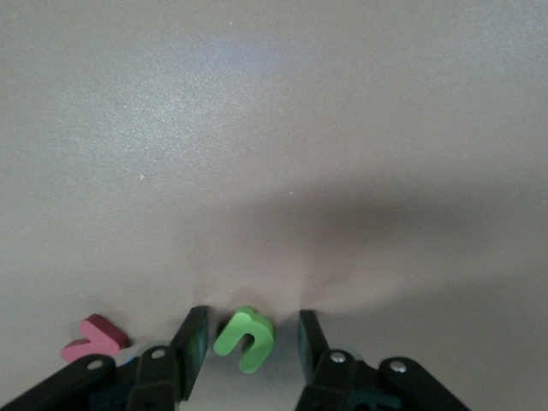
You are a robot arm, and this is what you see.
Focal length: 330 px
Question: The pinkish foam letter at column 93, row 339 is how far from the spot at column 398, row 132, in metres? Use a full sentence.
Answer: Measured point to point, the spot at column 398, row 132 and the pinkish foam letter at column 93, row 339 are 0.168 m apart.

Question: Tell me the distance between the camera and the pinkish foam letter at column 93, row 339. Measure in metres. Use a full sentence.
Answer: The pinkish foam letter at column 93, row 339 lies at roughly 0.153 m from the camera.

Question: Distance between the spot at column 225, row 259 and the spot at column 94, row 336 please
Measure in metres. Use a full sentence.
Answer: distance from the spot at column 225, row 259 to the spot at column 94, row 336 is roughly 0.071 m

